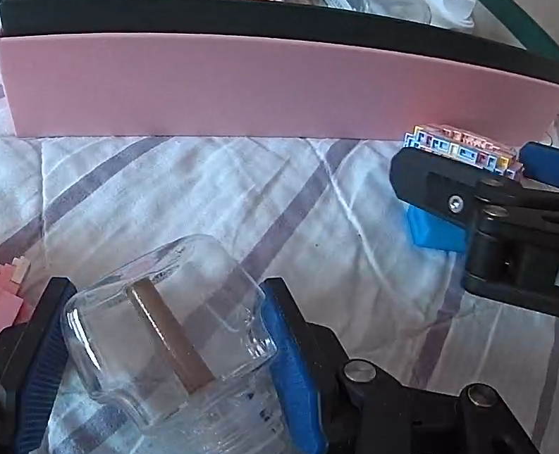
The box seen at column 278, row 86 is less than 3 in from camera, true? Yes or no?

No.

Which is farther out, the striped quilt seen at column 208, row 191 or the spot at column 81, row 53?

The striped quilt seen at column 208, row 191.

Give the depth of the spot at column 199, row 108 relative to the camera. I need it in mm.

152 mm.

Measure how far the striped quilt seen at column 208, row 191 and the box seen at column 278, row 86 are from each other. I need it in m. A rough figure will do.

0.05 m.

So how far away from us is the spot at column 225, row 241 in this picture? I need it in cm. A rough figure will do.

14 cm.

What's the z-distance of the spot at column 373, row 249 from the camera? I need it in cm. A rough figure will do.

15 cm.

